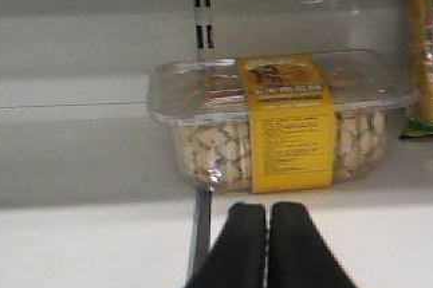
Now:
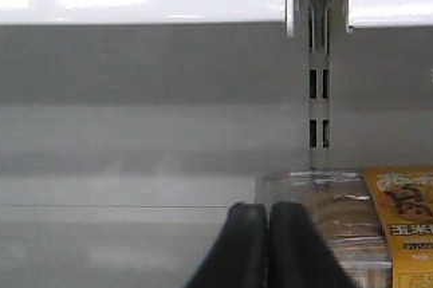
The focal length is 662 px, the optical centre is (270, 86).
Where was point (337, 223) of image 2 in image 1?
[211, 92]
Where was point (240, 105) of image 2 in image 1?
[135, 15]
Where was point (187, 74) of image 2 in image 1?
out of view
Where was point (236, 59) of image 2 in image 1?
out of view
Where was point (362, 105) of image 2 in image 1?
[238, 11]
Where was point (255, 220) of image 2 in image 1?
on the gripper
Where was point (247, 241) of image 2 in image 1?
on the gripper
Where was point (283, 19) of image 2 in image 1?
out of view
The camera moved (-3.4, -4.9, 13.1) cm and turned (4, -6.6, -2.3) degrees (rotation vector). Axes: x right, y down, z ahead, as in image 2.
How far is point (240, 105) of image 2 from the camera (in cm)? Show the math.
Same point in image 1: (135, 15)
Lens distortion: small
Without the rotation = (135, 15) rotated by (-4, 6.6, 2.3) degrees = (215, 59)
Parallax in y = 59 − 105 = -46 px
Pixels from centre = 59 − 86 = -27 px
Depth = (focal length × move down − pixels from centre × move ahead) ÷ parallax = (662 × (-4.9) − (-27) × 13.1) ÷ (-46) = (-3243.8 − (-353.7)) ÷ (-46) = -2890.1 ÷ (-46) = 62.8 cm
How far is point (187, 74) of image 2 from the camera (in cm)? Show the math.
Same point in image 1: out of view, so can't triangulate
Estimated depth ≈ 62.9 cm
